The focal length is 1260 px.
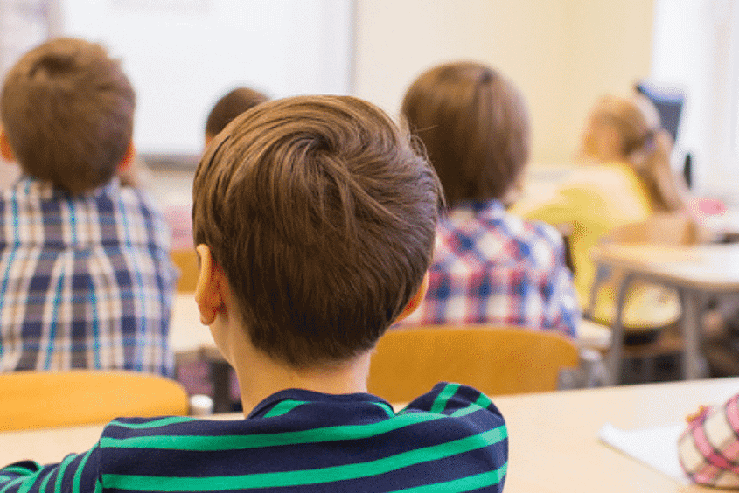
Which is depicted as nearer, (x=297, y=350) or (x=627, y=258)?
(x=297, y=350)

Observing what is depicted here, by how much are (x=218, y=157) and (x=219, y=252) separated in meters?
0.07

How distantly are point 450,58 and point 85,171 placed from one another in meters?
4.73

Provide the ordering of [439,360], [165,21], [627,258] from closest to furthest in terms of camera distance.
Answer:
1. [439,360]
2. [627,258]
3. [165,21]

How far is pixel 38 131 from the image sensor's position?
6.38ft

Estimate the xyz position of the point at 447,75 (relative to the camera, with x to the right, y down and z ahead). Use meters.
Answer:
(0.14, -0.30, 2.19)

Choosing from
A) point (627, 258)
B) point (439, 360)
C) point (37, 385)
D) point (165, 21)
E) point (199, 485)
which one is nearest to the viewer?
point (199, 485)

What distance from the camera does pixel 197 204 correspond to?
0.97 m

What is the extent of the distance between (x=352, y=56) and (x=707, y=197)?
186 cm

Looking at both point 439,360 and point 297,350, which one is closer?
point 297,350

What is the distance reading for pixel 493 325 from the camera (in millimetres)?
2091

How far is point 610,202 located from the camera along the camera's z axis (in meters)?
3.93

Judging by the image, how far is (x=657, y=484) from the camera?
4.75 ft

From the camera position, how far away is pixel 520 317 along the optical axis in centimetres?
221

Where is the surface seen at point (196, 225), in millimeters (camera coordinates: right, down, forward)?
(-131, -16, 977)

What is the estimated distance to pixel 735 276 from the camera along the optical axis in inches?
133

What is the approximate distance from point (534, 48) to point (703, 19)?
919mm

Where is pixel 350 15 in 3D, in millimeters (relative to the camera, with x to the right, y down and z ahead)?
(-90, -1126, 6177)

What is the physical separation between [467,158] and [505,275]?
0.22 metres

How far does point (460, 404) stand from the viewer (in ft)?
3.26

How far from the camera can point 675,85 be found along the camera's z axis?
19.8ft

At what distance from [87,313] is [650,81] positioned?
4.50 m

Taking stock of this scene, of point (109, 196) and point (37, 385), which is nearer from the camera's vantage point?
point (37, 385)
